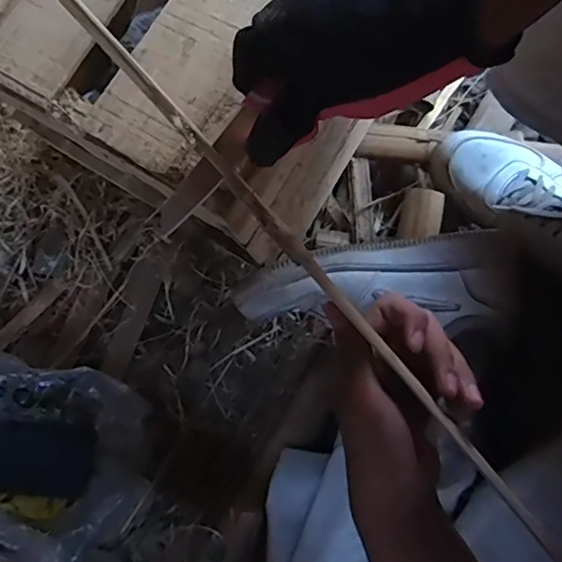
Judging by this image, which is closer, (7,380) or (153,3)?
(153,3)

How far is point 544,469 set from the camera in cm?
48.3

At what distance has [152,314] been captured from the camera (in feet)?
2.291

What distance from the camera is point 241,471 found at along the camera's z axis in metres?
0.705

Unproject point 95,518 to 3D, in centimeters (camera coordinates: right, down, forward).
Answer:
(-22.6, 28.4, 68.2)

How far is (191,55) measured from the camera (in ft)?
1.117

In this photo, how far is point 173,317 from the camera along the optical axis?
2.307 feet

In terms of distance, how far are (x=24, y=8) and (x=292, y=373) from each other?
1.613 ft

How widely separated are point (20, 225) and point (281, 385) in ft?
1.343

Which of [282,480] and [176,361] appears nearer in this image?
[282,480]

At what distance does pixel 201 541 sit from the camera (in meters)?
0.610

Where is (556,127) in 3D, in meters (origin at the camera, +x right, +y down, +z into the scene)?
(0.246, -0.139, 0.477)

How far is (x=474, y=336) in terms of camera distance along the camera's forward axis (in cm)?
52.4

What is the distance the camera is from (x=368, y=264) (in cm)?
52.5

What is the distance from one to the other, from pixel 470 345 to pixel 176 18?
390 millimetres

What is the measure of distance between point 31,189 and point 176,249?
0.231m

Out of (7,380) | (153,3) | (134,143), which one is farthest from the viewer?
(7,380)

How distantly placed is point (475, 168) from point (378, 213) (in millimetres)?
145

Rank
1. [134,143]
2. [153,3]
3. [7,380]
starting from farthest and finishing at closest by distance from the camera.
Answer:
[7,380] → [153,3] → [134,143]

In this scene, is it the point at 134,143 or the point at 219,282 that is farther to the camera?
the point at 219,282

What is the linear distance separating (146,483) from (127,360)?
0.149 meters

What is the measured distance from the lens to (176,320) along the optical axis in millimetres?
705

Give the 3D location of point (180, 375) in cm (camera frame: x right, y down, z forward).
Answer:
(-13.1, 12.0, 71.2)
